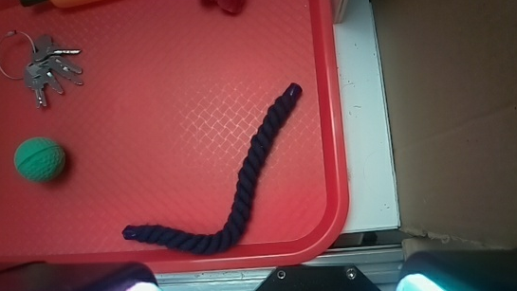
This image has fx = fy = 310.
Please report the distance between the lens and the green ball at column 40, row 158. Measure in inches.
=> around 10.3 inches
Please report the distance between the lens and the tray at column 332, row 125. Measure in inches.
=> around 11.1 inches
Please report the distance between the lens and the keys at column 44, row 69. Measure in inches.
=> around 11.9 inches
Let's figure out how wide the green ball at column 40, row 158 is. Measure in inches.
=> around 1.6 inches
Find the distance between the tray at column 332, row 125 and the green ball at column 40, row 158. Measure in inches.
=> around 10.2 inches
